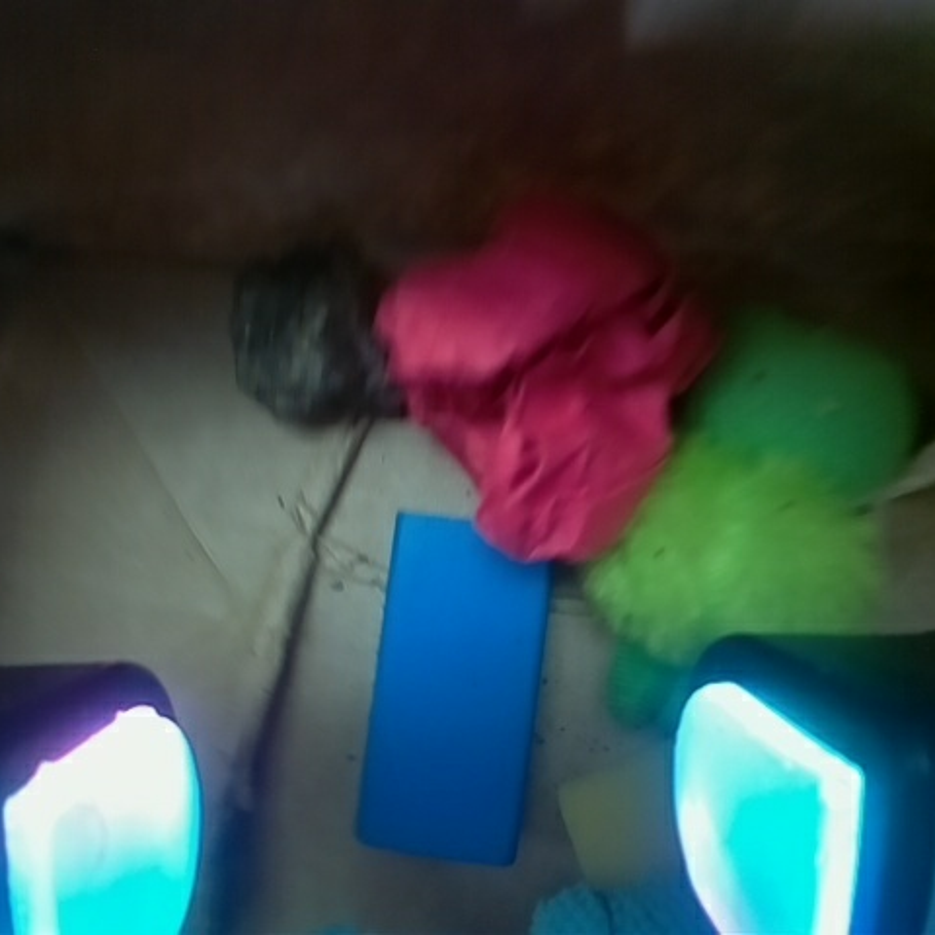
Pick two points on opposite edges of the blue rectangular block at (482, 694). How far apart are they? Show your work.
Actual size: about 2.9 cm
Endpoints: (377, 680), (539, 703)
Apparent size = sqrt((539 - 377)^2 + (703 - 680)^2) = 164 px
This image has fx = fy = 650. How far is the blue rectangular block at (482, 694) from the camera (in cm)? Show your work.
Depth = focal length * actual size / apparent size = 650 * 2.9 / 164 = 11.5 cm
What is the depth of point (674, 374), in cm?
9.3
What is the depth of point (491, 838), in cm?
10.9
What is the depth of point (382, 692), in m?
0.116
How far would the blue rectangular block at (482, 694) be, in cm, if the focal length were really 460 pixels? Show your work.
Depth = focal length * actual size / apparent size = 460 * 2.9 / 164 = 8.1 cm
